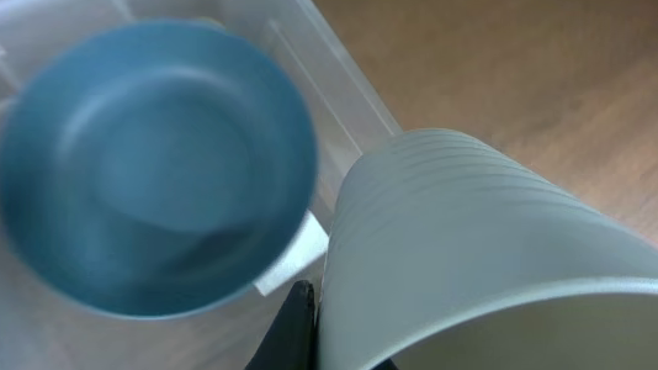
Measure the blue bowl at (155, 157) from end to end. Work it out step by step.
Actual size ≈ 20.6 cm
Endpoints: (44, 280), (266, 57)
Size in pixels = √((266 − 44)² + (280 − 57)²) = 315 px
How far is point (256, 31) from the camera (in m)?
0.329
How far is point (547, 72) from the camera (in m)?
0.446
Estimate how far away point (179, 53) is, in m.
0.310
